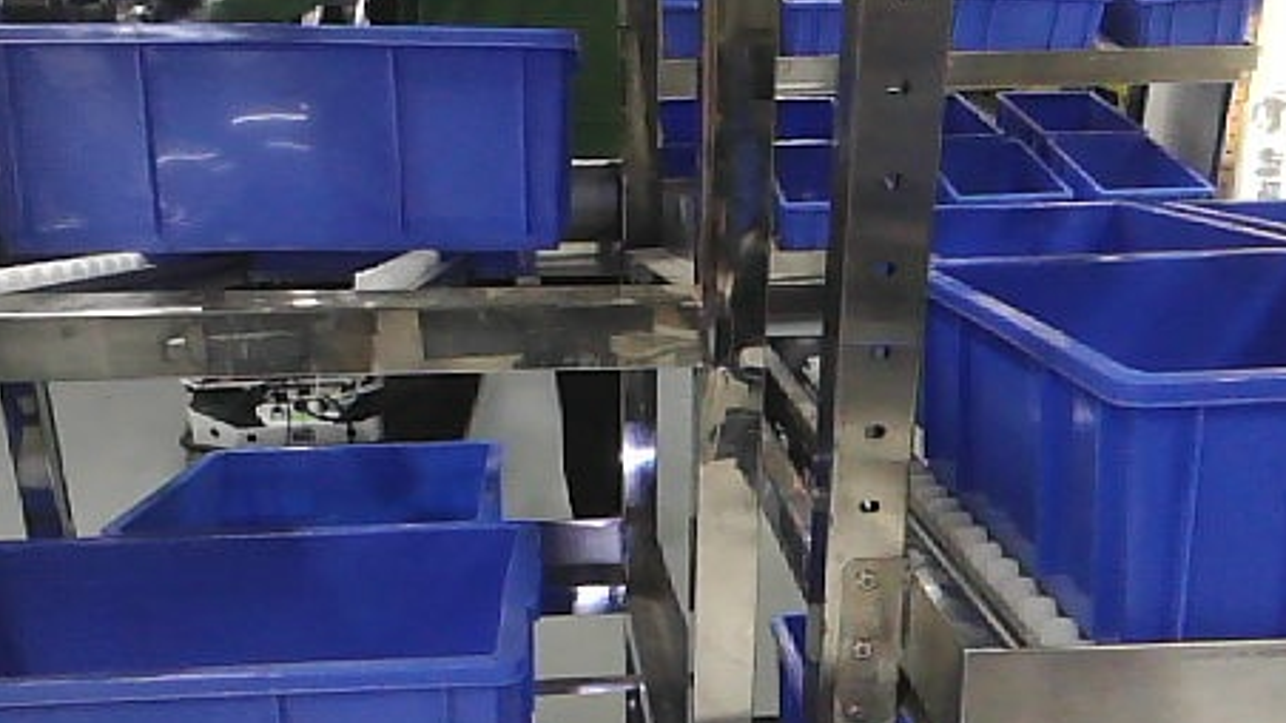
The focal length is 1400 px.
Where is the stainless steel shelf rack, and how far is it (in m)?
(1014, 718), 0.758 m
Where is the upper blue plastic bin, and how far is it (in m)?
(98, 138), 1.114 m
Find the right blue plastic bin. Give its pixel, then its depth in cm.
(1227, 442), 74.1 cm
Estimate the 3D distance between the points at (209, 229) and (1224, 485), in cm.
79.8
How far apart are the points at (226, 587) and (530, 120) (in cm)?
45.6
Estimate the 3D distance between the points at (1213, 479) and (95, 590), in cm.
87.7
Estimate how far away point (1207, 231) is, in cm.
143.6
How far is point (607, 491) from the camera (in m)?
2.719
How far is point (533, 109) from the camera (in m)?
1.123
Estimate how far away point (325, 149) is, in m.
1.114
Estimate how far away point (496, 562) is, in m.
1.169
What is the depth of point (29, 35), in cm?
108.0
